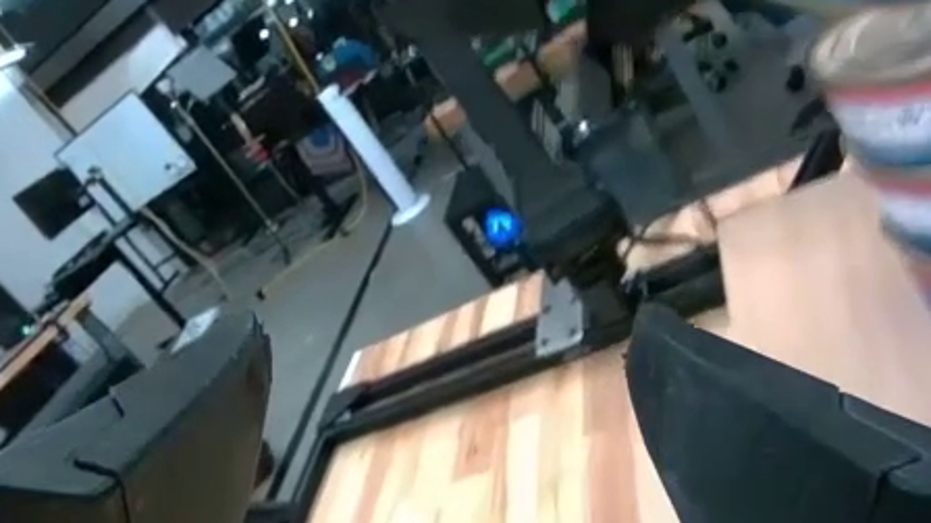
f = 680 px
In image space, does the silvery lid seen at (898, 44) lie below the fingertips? no
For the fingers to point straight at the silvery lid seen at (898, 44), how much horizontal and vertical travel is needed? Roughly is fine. 15 cm to the right and 4 cm up
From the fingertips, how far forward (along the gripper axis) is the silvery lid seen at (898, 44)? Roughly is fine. around 12 cm
